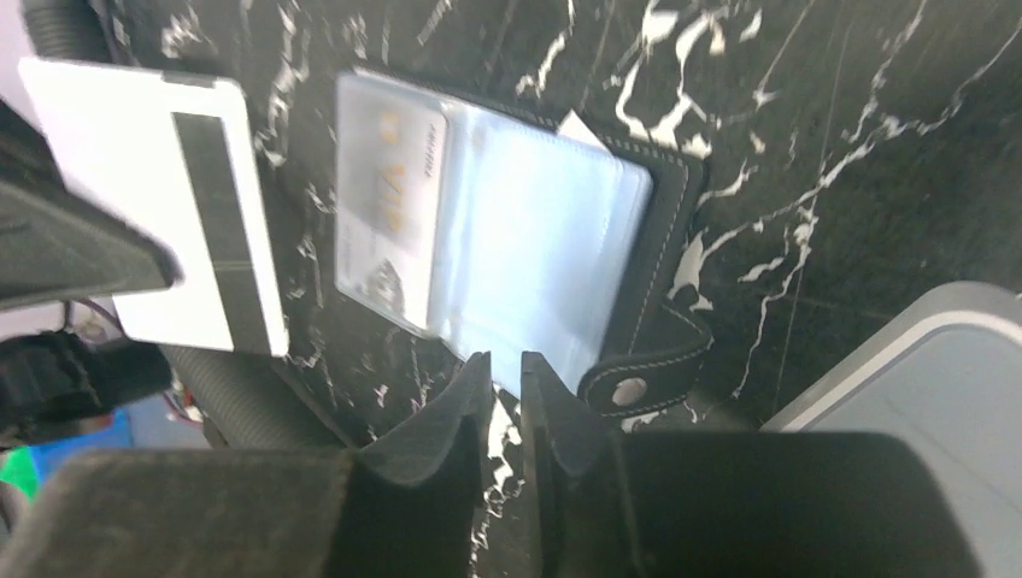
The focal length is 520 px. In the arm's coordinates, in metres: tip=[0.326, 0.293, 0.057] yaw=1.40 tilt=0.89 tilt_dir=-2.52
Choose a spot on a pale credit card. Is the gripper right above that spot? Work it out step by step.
Pale credit card: pixel (392, 131)
Where the gripper would land: (565, 332)
Offset right in the image ≈ -0.074 m
Offset up in the image ≈ 0.063 m
Image right, in the arm's axes = (cos(yaw), sin(yaw)) = (cos(1.40), sin(1.40)) = (0.170, 0.985)
Image up, in the arm's axes = (-sin(yaw), cos(yaw)) = (-0.985, 0.170)
Move = offset right * image right + offset up * image up = -0.074 * (0.170, 0.985) + 0.063 * (-0.985, 0.170) = (-0.075, -0.062) m
Goal = tip + move = (0.326, 0.293) + (-0.075, -0.062) = (0.251, 0.231) m
Length of the move = sqrt((-0.075)^2 + (-0.062)^2) = 0.097 m
Lined up (within 0.02 m)? 0.097 >= 0.02, so no
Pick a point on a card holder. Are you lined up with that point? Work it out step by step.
Card holder: pixel (658, 337)
Where the gripper would land: (565, 332)
Offset right in the image ≈ 0.028 m
Offset up in the image ≈ 0.003 m
Image right, in the arm's axes = (cos(yaw), sin(yaw)) = (cos(1.40), sin(1.40)) = (0.170, 0.985)
Image up, in the arm's axes = (-sin(yaw), cos(yaw)) = (-0.985, 0.170)
Move = offset right * image right + offset up * image up = 0.028 * (0.170, 0.985) + 0.003 * (-0.985, 0.170) = (0.002, 0.028) m
Goal = tip + move = (0.326, 0.293) + (0.002, 0.028) = (0.328, 0.321) m
Length of the move = sqrt(0.002^2 + 0.028^2) = 0.028 m
Lined up (within 0.02 m)? 0.028 >= 0.02, so no
